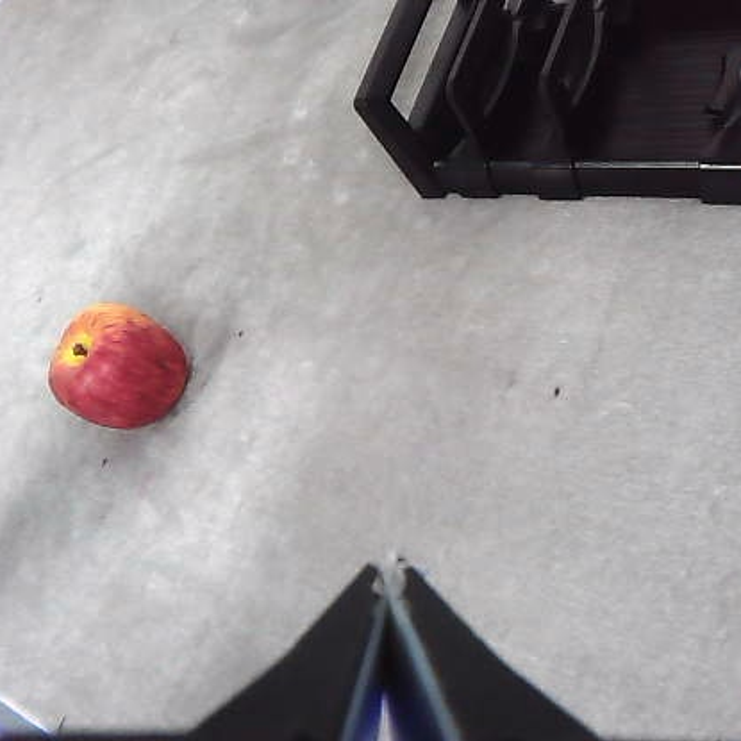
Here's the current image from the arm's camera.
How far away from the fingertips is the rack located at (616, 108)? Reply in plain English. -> 0.36 meters away.
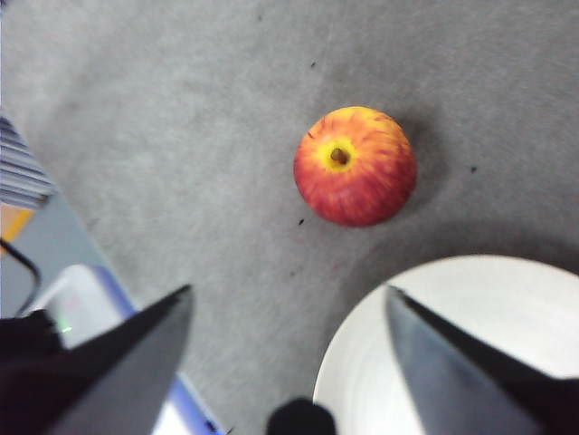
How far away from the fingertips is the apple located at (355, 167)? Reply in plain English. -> 0.11 meters away.
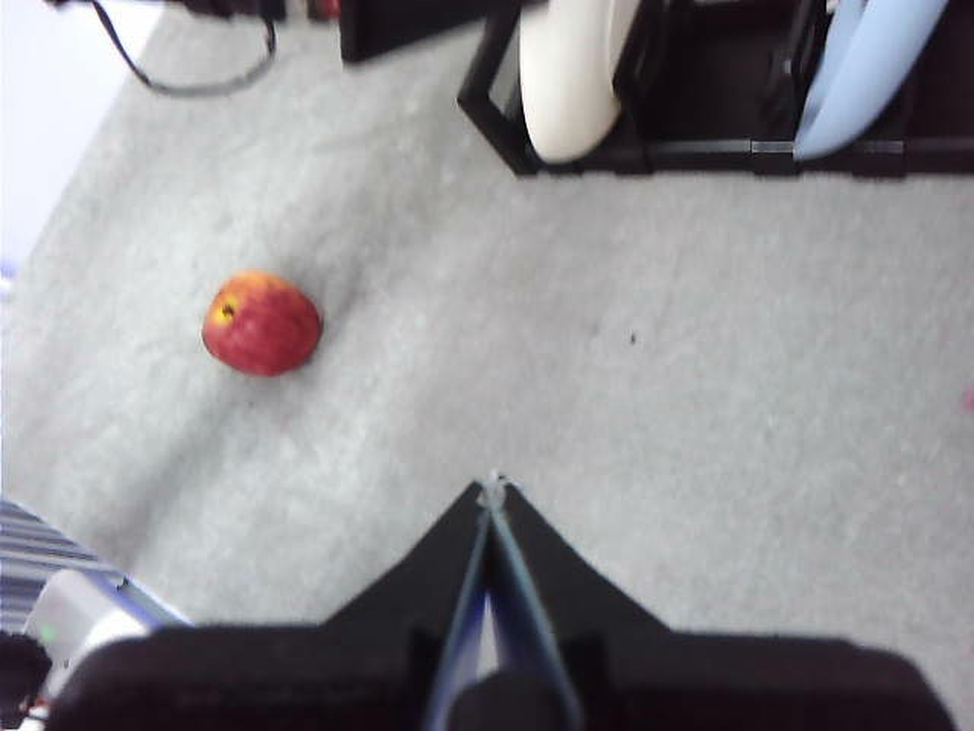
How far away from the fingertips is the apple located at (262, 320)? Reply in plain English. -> 0.37 meters away.
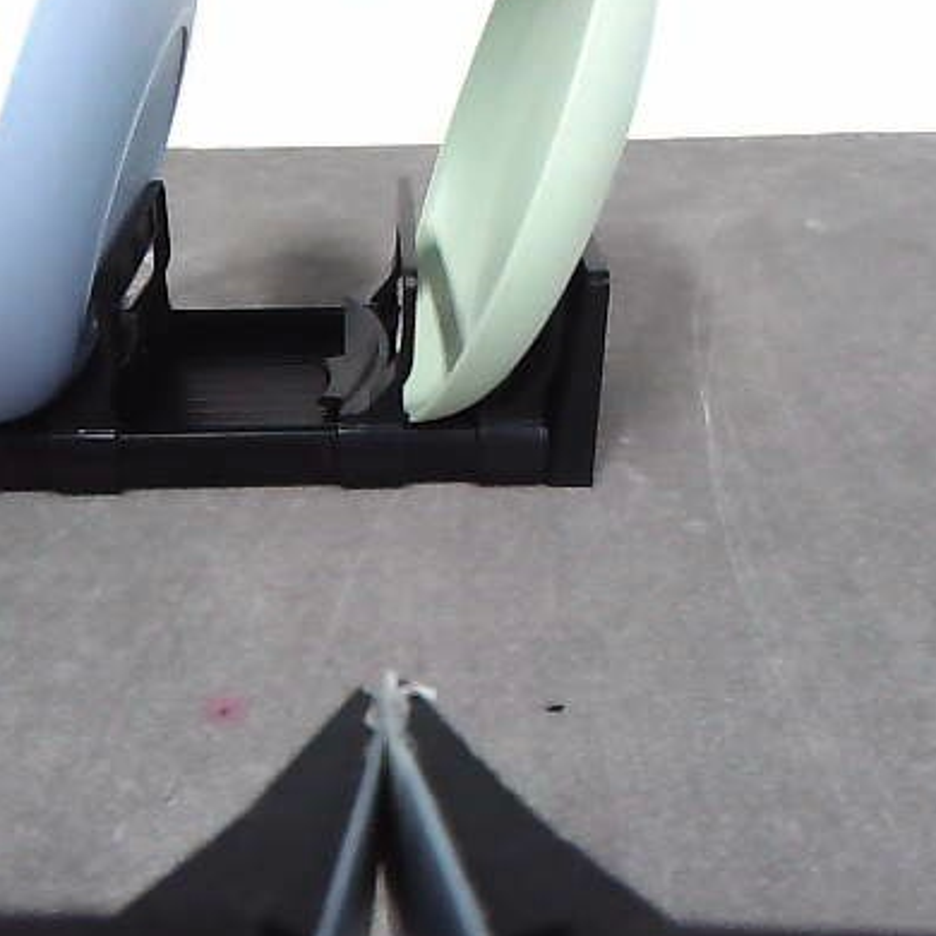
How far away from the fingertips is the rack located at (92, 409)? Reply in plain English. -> 0.27 meters away.
